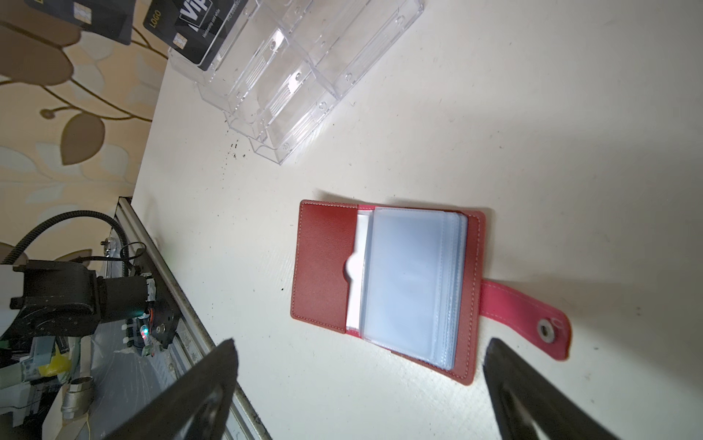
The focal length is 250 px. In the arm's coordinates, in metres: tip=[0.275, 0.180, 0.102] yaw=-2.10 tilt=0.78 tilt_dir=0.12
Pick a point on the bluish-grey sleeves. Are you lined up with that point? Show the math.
Bluish-grey sleeves: pixel (411, 281)
Going straight down, the gripper lands at: (425, 310)
Gap right in the picture ≈ -0.008 m
Gap up in the picture ≈ 0.018 m
Picture right, in the arm's axes = (cos(yaw), sin(yaw)) = (cos(-2.10), sin(-2.10)) = (-0.505, -0.863)
Picture up, in the arm's axes = (-sin(yaw), cos(yaw)) = (0.863, -0.505)
Move = gap right * picture right + gap up * picture up = -0.008 * (-0.505, -0.863) + 0.018 * (0.863, -0.505) = (0.020, -0.002) m
Goal = tip + move = (0.275, 0.180) + (0.020, -0.002) = (0.295, 0.178) m
Length of the move = sqrt(0.020^2 + (-0.002)^2) = 0.02010 m
Lined up (within 0.02 m)? 0.02010 >= 0.02, so no
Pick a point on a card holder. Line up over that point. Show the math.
Card holder: pixel (323, 267)
Going straight down, the gripper lands at: (425, 310)
Gap right in the picture ≈ -0.084 m
Gap up in the picture ≈ 0.025 m
Picture right, in the arm's axes = (cos(yaw), sin(yaw)) = (cos(-2.10), sin(-2.10)) = (-0.505, -0.863)
Picture up, in the arm's axes = (-sin(yaw), cos(yaw)) = (0.863, -0.505)
Move = gap right * picture right + gap up * picture up = -0.084 * (-0.505, -0.863) + 0.025 * (0.863, -0.505) = (0.064, 0.060) m
Goal = tip + move = (0.275, 0.180) + (0.064, 0.060) = (0.339, 0.240) m
Length of the move = sqrt(0.064^2 + 0.060^2) = 0.088 m
Lined up to begin with (within 0.02 m)? 0.088 >= 0.02, so no
